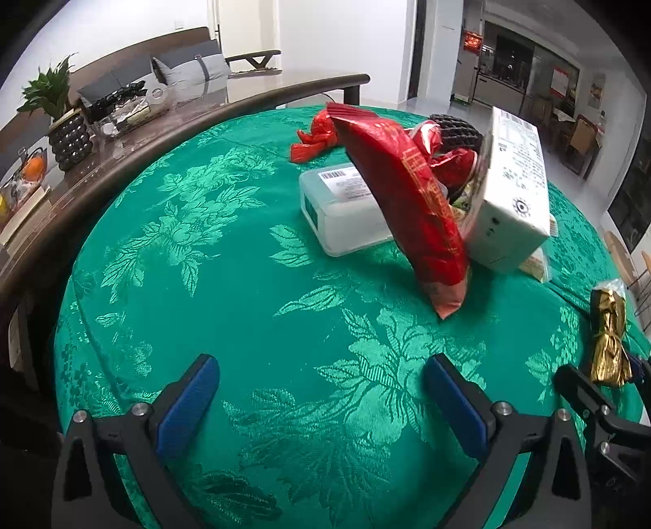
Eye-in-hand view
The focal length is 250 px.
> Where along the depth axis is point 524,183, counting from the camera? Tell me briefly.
Estimated at 0.088 metres.
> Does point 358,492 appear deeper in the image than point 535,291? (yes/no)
no
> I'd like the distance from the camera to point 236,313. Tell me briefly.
Close to 0.130 metres.
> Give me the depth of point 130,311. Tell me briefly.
0.128 metres from the camera.
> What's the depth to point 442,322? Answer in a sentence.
It's 0.124 metres away.
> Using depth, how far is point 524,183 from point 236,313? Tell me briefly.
Just about 0.169 metres.
